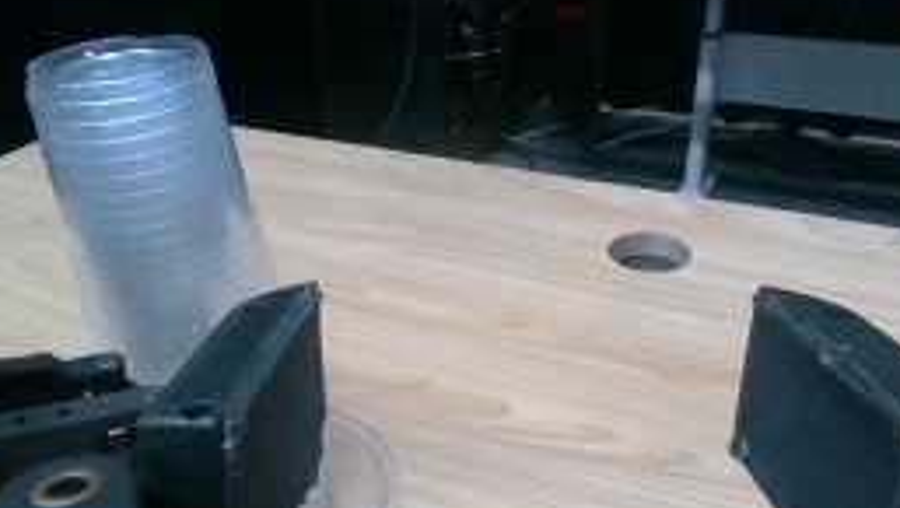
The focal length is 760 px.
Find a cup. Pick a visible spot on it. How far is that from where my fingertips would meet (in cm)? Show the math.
Where the fingertips would meet: pixel (517, 352), depth ≈ 11.2 cm
Cup: pixel (166, 250), depth ≈ 21.5 cm
Forward = object depth − fingertip depth = 21.5 − 11.2 = 10.3 cm
Right of the fingertips ≈ -9.1 cm
Down from the fingertips ≈ -2.3 cm
Distance = √(forward² + right² + down²) = √(10.3² + (-9.1)² + (-2.3)²) = 13.9 cm
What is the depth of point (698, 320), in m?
0.407
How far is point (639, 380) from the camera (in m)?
0.368
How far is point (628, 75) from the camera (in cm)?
223.3
